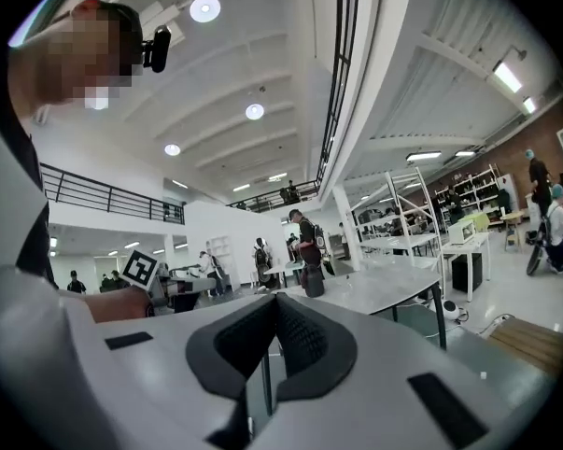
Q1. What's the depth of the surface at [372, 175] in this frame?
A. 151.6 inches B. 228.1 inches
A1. A. 151.6 inches

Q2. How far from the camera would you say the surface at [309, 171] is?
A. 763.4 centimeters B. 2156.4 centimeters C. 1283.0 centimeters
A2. A. 763.4 centimeters

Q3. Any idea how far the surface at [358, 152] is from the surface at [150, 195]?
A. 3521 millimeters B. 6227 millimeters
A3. B. 6227 millimeters

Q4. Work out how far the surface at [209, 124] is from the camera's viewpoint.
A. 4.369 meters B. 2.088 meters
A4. A. 4.369 meters

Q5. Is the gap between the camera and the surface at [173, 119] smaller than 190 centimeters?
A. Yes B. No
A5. B. No

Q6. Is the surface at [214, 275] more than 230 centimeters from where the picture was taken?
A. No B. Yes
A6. B. Yes

